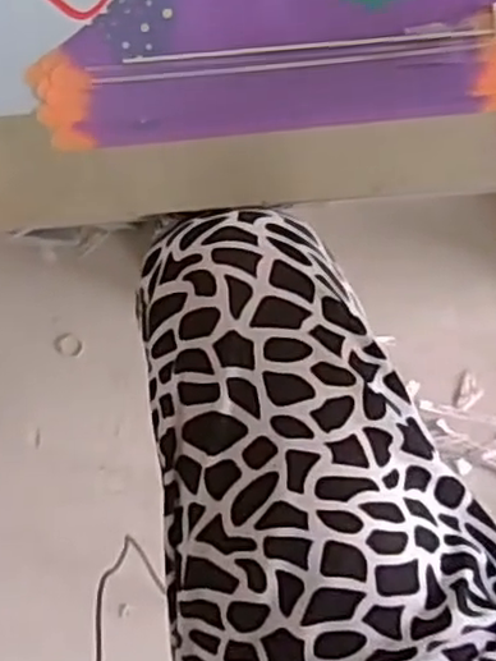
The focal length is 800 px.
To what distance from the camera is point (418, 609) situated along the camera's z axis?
36.3 cm

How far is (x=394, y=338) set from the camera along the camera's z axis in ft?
2.83

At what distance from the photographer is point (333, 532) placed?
35.2cm

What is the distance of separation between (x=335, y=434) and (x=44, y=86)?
21.8cm

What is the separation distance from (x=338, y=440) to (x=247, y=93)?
0.17 meters

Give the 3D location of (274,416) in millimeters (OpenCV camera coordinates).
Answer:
(10, 35, 355)

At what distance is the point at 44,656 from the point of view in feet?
2.96

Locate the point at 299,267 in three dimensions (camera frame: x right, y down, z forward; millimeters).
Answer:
(23, -30, 371)

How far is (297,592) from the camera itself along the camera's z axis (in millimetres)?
347

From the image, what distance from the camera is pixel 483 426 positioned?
0.86 metres

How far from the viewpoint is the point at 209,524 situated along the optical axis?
0.36m

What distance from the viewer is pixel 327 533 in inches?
13.85

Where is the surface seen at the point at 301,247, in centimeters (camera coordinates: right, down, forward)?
(2.5, -4.0, 37.9)

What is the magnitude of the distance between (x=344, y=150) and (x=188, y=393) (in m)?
0.39

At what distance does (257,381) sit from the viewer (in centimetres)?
35.6
